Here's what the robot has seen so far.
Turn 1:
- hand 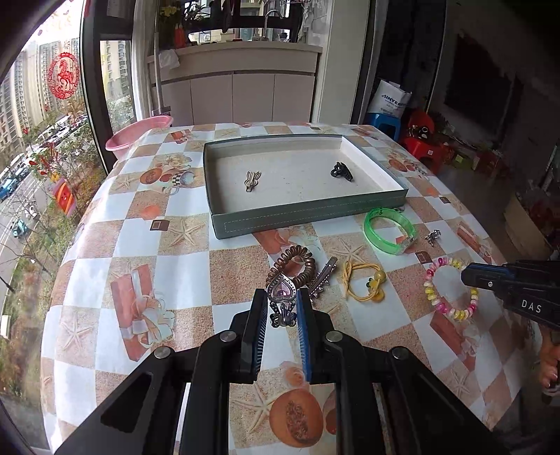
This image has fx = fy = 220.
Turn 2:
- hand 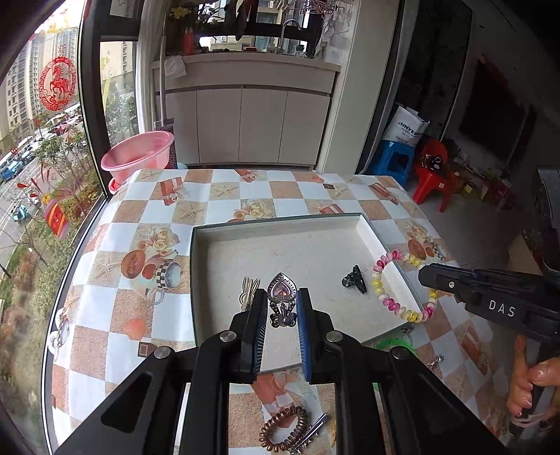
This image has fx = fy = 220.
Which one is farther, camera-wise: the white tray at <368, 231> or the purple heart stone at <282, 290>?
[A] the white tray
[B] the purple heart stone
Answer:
A
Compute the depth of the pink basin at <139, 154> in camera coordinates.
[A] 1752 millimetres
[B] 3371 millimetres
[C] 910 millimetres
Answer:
C
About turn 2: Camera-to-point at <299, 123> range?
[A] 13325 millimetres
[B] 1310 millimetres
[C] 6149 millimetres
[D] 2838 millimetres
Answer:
B
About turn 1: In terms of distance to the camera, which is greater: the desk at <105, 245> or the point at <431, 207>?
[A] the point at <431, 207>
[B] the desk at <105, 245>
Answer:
A
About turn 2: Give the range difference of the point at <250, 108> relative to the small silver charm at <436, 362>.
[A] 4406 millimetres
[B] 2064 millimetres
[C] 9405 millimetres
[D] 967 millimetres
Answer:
D
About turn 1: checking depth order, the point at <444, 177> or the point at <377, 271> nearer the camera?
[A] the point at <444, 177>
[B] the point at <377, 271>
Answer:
B
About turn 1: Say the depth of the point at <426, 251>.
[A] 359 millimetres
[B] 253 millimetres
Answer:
B
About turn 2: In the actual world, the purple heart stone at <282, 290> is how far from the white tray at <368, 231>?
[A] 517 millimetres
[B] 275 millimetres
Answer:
B
